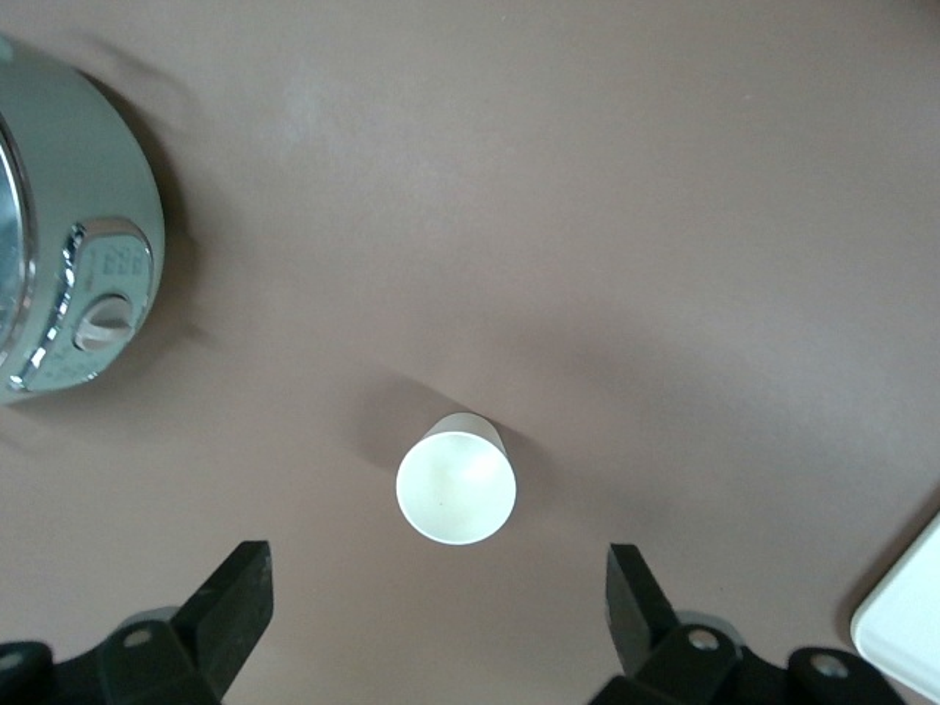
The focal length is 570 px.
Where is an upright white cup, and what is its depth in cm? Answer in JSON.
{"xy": [457, 479], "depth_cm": 37.2}
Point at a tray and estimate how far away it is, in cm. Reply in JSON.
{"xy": [902, 617], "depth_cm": 44.3}
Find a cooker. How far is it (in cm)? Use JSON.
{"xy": [72, 279], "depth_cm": 31.9}
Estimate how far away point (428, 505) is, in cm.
37.1
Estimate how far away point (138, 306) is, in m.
0.374
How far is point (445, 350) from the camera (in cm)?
43.0
